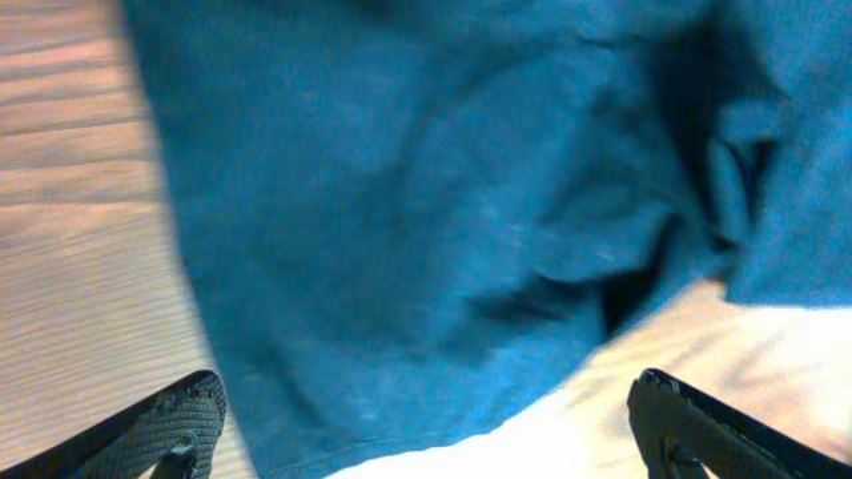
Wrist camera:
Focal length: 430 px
Query: Distance and direction, both horizontal and vertical, from the gripper's aim to the blue cloth located at (469, 170)? A rough figure will do.
Result: right 20 mm; up 7 mm
Query: how far ahead along the gripper direction is the blue cloth located at (469, 170)
A rough figure will do.
Result: about 142 mm
